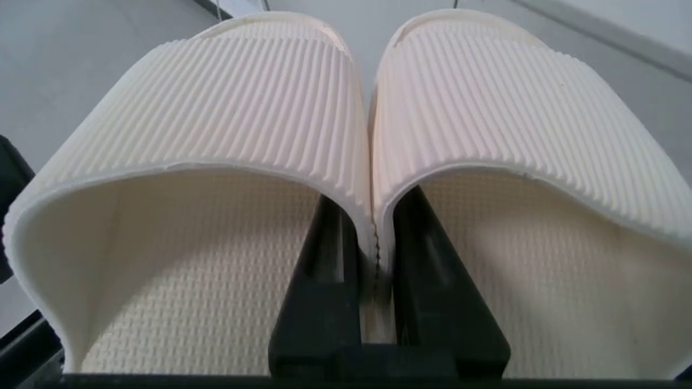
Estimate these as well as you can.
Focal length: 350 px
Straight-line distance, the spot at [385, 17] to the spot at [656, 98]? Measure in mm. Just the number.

243

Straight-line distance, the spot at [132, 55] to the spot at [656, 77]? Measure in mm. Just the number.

1663

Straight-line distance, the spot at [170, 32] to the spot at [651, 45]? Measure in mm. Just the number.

1658

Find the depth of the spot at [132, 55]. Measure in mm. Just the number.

1410

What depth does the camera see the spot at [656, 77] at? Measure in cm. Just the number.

22.8

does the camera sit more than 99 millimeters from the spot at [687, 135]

yes

